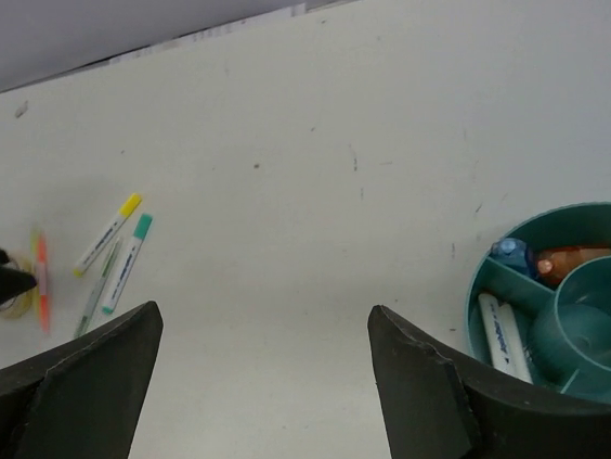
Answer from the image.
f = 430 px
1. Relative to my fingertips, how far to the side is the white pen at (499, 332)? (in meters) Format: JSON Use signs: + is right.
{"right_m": 0.143}
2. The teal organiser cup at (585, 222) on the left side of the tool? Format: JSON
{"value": false}
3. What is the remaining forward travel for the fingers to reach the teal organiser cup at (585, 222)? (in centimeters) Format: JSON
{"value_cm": 10.8}
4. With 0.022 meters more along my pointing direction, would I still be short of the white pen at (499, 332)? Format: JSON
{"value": true}
